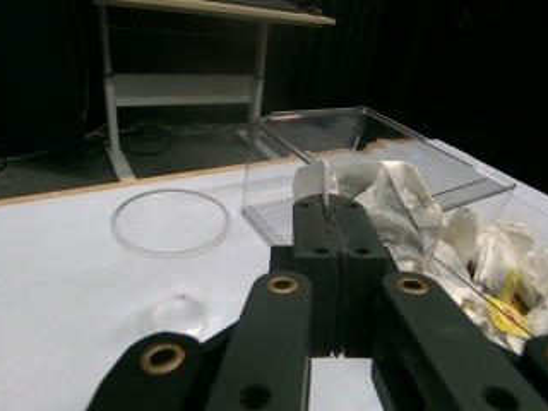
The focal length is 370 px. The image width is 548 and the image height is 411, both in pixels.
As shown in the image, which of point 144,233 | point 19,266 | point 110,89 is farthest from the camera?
point 110,89

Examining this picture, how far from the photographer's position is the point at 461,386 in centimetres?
4.7

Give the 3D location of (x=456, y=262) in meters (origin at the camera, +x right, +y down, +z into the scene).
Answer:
(0.142, 0.045, 0.283)

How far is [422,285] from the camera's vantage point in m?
0.072

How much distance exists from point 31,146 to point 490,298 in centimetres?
173.3

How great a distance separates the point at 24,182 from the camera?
147.7 cm

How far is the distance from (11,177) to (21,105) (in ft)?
0.937

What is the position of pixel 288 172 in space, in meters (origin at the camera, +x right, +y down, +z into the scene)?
(0.013, -0.029, 0.320)

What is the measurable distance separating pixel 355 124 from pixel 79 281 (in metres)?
0.322

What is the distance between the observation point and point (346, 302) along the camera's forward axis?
0.080 metres

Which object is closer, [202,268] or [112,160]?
[202,268]

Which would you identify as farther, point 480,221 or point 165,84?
point 165,84

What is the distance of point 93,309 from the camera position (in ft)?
0.919

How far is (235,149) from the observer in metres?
1.974

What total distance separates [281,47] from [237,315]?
82.26 inches

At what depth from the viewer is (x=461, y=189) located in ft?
0.959

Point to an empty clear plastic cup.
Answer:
[172, 225]

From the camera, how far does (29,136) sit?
1509 mm
